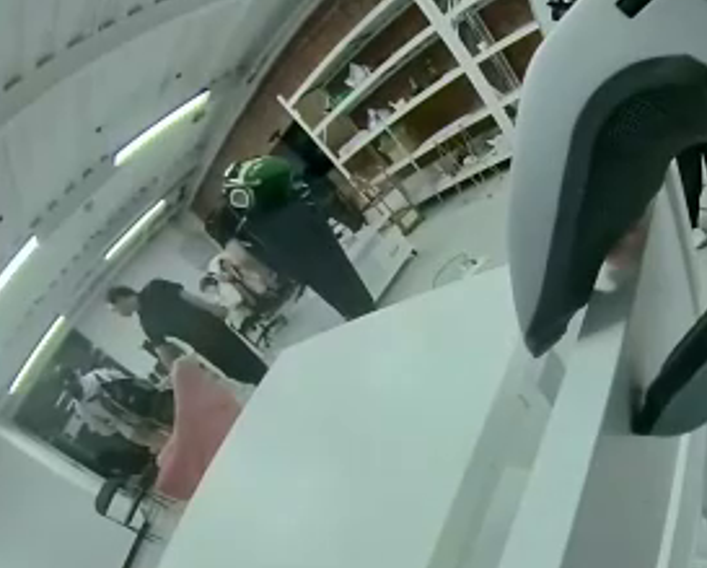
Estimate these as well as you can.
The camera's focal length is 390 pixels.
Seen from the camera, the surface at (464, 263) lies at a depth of 2.655 m.
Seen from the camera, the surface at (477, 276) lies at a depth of 0.428 m.
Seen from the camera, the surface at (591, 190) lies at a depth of 0.100 m.
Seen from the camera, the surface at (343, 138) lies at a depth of 5.027 m.
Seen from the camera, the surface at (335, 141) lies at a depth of 4.976 m.
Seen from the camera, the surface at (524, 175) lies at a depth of 0.108 m.
